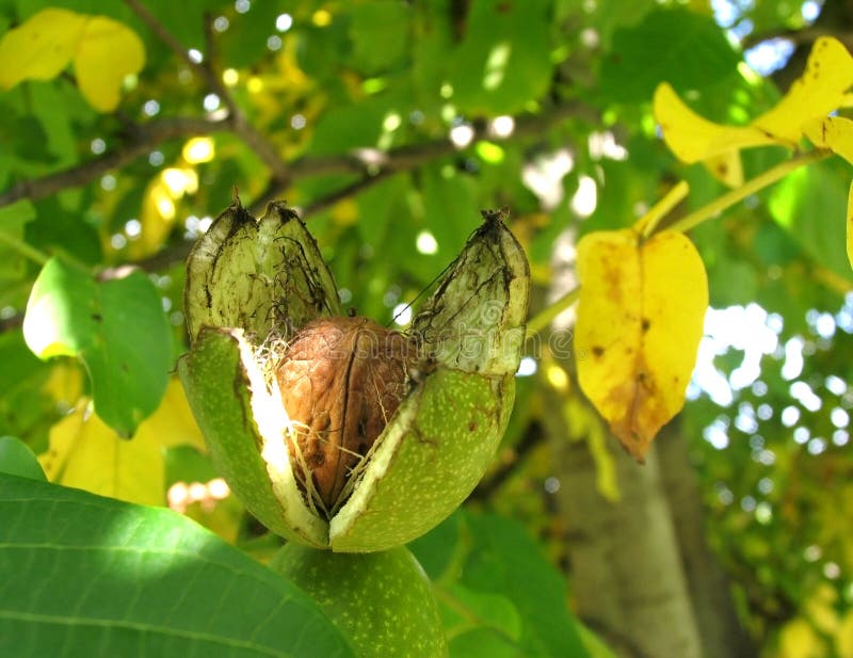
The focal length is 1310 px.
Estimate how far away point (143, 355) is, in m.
0.274
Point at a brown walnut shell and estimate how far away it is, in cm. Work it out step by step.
Position in the image: (338, 398)
Edge pixels: (319, 504), (359, 317)
Span in the image = sqrt((359 - 319)^2 + (504 - 317)^2) = 191 px
Actual span ≈ 3.5 cm
Depth = focal length * actual span / span in the image = 1310 * 3.5 / 191 = 24.0 cm
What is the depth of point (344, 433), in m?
0.238
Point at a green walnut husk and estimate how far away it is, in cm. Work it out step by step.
Position in the image: (428, 416)
Edge pixels: (188, 326), (504, 426)
Span in the image = sqrt((504 - 188)^2 + (426 - 326)^2) = 331 px
Actual span ≈ 5.7 cm
Depth = focal length * actual span / span in the image = 1310 * 5.7 / 331 = 22.6 cm
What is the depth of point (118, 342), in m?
0.271
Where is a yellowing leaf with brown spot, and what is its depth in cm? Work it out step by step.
Position in the image: (639, 327)
Edge pixels: (634, 455), (639, 236)
Span in the image = sqrt((639 - 634)^2 + (455 - 236)^2) = 219 px
Actual span ≈ 4.5 cm
Depth = focal length * actual span / span in the image = 1310 * 4.5 / 219 = 26.9 cm
